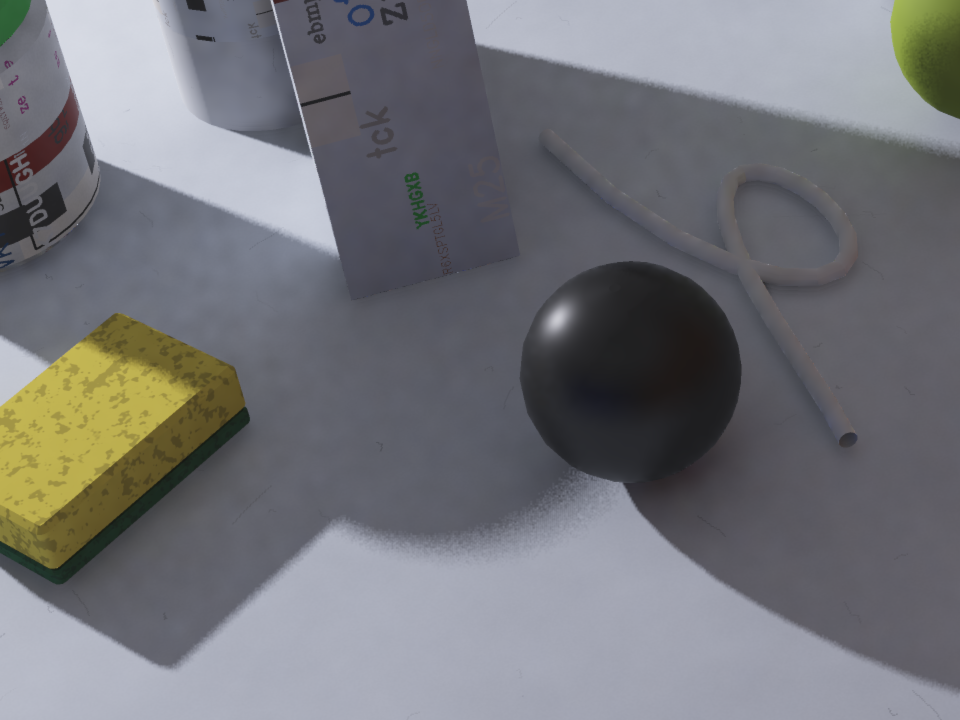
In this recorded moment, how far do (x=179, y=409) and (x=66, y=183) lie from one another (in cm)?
13.8

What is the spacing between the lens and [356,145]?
3.127 feet

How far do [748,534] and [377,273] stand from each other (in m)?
0.18

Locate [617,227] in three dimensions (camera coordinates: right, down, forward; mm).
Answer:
(46, -45, 998)

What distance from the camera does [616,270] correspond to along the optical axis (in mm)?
878

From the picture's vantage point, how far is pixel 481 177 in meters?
0.97

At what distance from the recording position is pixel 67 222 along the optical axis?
3.402ft

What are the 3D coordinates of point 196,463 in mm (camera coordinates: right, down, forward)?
(-90, 33, 941)

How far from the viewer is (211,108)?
3.534 ft

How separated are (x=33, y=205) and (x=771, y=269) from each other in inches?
10.16

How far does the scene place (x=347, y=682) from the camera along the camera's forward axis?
2.827 feet

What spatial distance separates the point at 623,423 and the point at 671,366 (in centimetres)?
2.2

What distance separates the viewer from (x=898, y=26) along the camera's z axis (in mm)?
986

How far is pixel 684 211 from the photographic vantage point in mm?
999

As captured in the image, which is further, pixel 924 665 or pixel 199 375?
pixel 199 375

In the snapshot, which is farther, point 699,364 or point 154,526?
point 154,526

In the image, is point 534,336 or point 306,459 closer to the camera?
point 534,336
